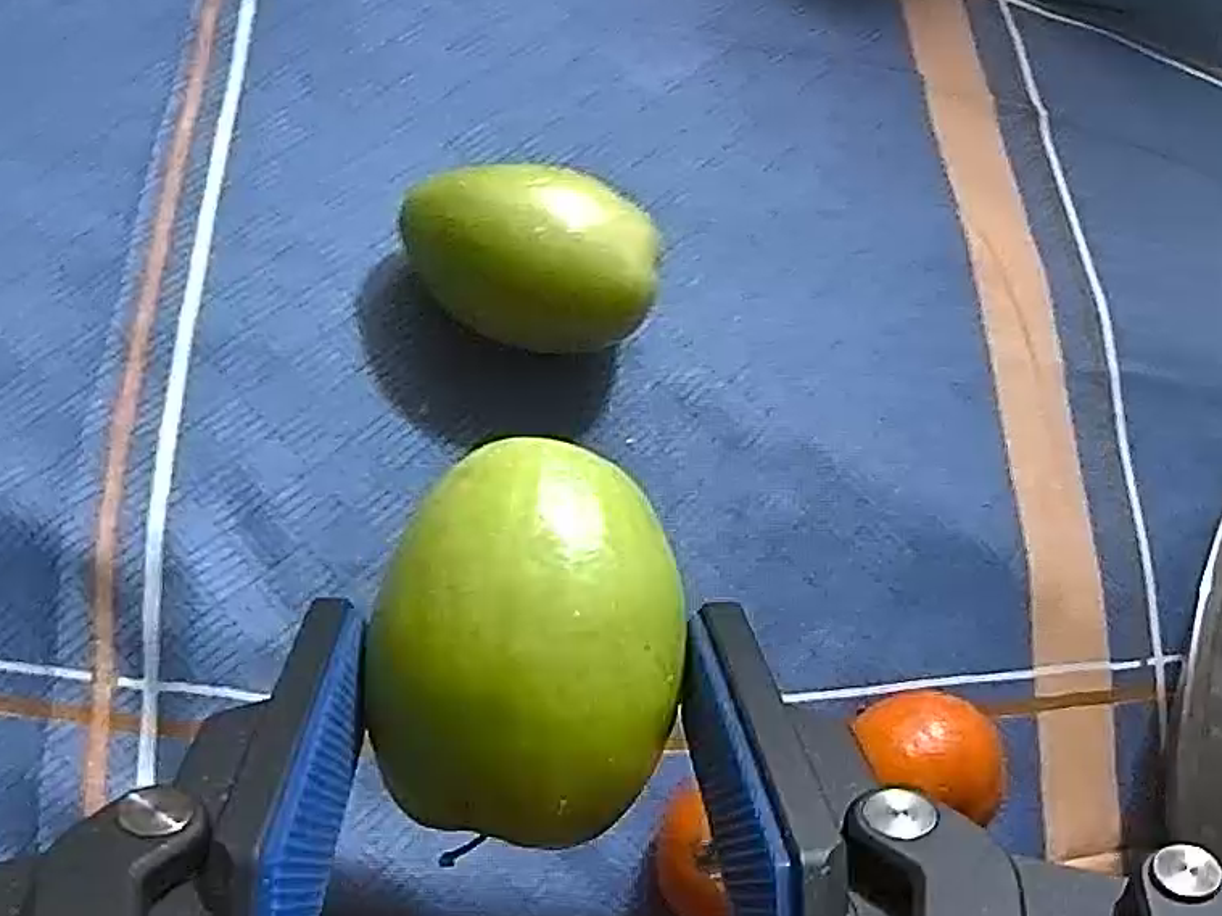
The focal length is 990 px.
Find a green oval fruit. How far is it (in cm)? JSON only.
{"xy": [527, 622], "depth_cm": 10.2}
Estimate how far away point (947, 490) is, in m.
0.207
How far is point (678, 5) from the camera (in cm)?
25.8
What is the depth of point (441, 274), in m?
0.191
